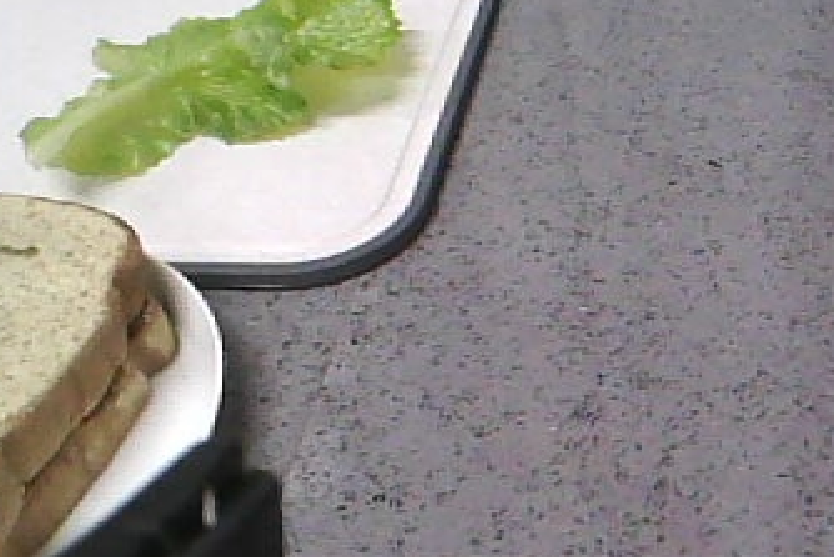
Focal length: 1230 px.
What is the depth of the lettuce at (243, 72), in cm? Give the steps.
Physical size ≈ 14.9 cm
Edges: (22, 140), (397, 25)
Apparent size = sqrt((397 - 22)^2 + (140 - 25)^2) = 392 px
Distance = focal length * physical size / apparent size = 1230 * 14.9 / 392 = 46.8 cm
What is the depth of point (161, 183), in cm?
47.1
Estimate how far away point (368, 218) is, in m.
0.443
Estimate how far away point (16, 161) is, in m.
0.488
